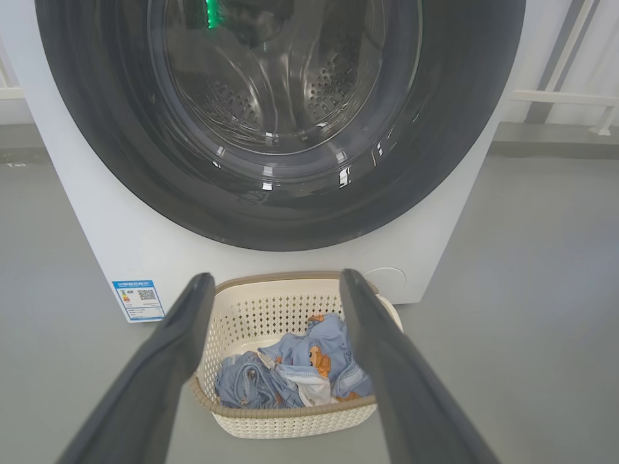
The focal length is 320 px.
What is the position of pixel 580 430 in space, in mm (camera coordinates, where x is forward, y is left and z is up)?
(488, -402, -294)

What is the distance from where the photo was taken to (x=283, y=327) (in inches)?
22.83

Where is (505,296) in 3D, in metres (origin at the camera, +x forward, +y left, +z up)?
(0.705, -0.412, -0.138)

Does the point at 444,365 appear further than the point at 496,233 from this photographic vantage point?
No

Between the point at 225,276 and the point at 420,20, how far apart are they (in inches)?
17.04

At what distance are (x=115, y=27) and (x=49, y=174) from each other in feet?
3.089

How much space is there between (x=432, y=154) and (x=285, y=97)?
0.201m

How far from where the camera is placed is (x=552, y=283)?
750mm

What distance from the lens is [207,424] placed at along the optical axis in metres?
0.461

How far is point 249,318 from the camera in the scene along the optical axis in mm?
554

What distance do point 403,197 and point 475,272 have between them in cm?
45.0

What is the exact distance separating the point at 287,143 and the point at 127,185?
0.708 ft

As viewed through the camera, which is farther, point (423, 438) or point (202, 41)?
point (202, 41)

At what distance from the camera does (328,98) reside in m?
0.426

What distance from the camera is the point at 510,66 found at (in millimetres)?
343

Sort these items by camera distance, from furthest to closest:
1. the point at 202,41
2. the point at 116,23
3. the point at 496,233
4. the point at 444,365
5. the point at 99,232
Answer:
the point at 496,233 > the point at 444,365 > the point at 99,232 > the point at 202,41 > the point at 116,23

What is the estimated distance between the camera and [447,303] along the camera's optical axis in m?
0.680

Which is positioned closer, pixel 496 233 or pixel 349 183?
pixel 349 183

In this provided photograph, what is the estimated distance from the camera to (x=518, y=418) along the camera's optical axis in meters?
0.500

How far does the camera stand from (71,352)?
0.519 meters

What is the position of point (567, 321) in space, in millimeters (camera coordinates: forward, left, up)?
(662, -512, -179)

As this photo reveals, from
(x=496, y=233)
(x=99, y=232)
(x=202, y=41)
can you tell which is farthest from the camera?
(x=496, y=233)

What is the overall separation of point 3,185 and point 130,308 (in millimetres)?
779
